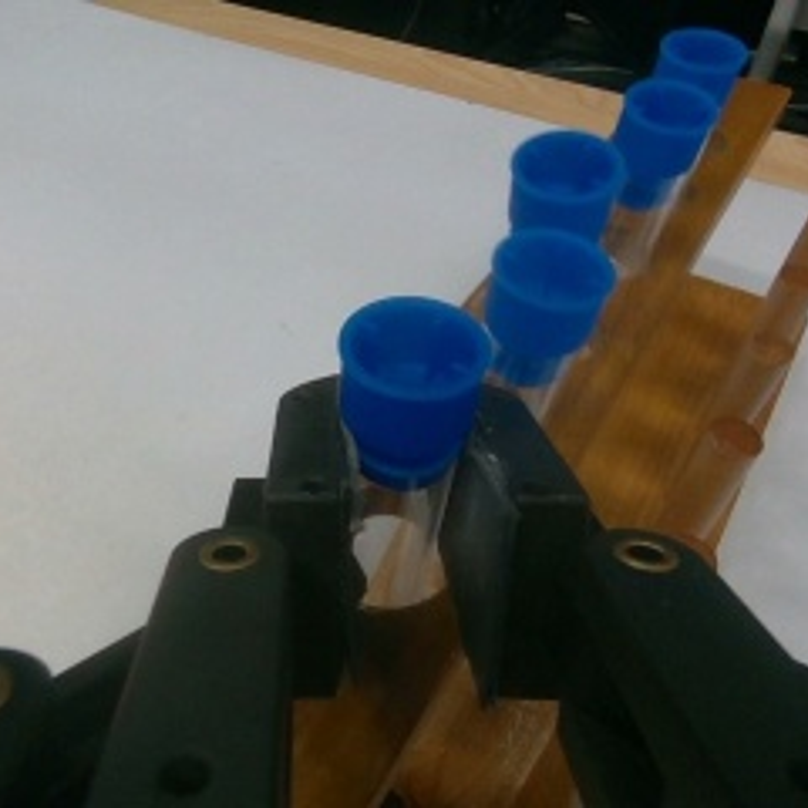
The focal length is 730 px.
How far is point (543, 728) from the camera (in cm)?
16.0
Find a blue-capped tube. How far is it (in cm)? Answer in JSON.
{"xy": [415, 348], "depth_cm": 8.3}
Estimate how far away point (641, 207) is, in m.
0.141
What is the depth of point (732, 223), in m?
0.311
